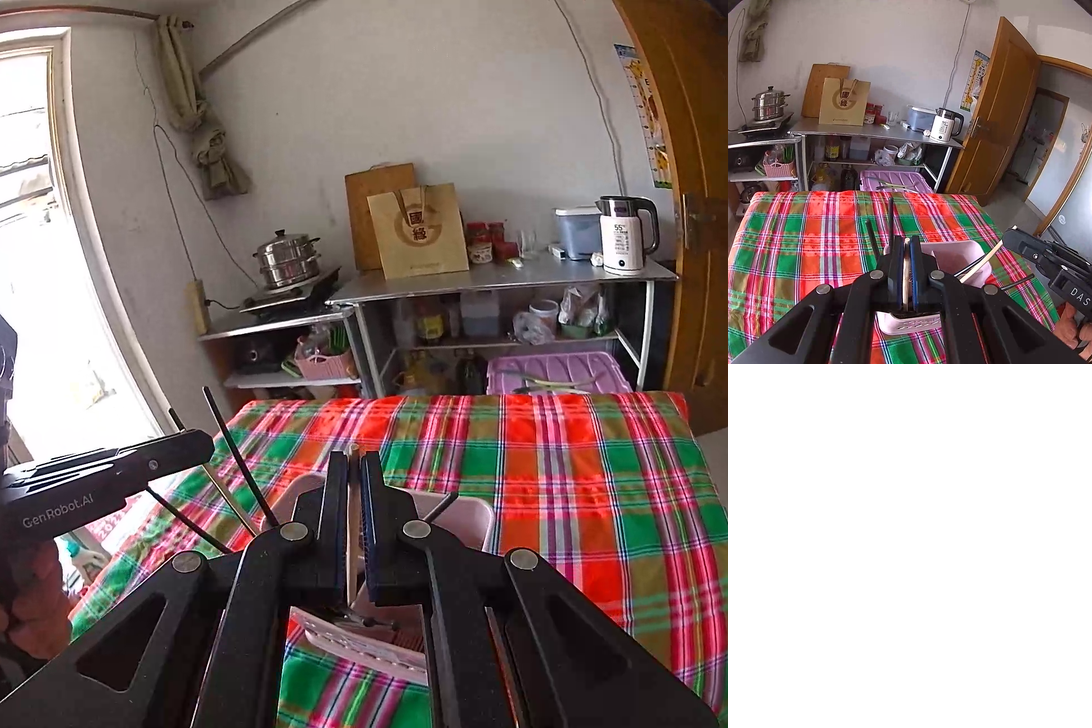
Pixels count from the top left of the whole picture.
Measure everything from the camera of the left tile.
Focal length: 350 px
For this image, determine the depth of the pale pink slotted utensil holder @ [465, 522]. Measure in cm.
19.8 centimeters
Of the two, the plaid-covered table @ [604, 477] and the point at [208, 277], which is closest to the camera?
the plaid-covered table @ [604, 477]
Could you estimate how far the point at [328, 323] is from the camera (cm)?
129.3 centimeters
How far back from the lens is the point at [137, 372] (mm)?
1184 millimeters
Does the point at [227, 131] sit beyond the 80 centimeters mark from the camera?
yes
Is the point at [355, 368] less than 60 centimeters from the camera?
no
